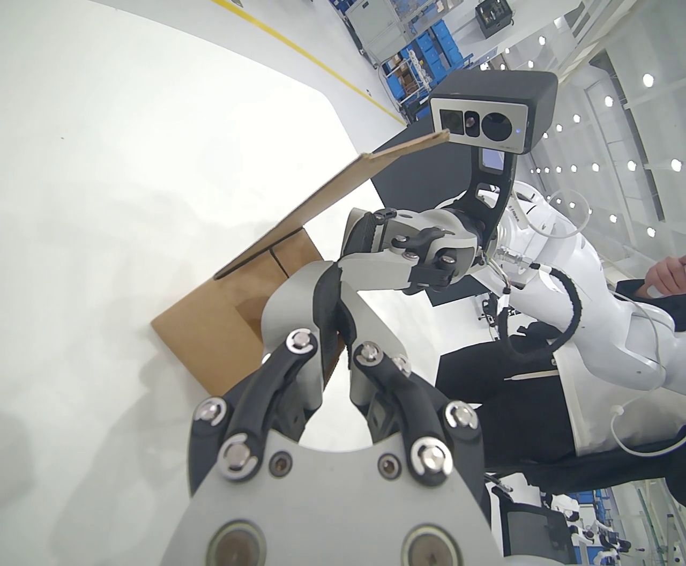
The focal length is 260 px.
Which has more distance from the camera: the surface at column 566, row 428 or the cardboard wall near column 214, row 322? surface at column 566, row 428
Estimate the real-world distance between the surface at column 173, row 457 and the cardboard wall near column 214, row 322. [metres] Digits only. 0.079
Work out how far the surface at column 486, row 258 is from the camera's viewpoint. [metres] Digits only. 0.228
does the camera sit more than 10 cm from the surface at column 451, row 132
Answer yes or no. Yes
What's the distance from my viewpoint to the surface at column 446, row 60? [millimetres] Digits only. 5231
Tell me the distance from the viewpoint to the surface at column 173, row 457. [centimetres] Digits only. 13.8
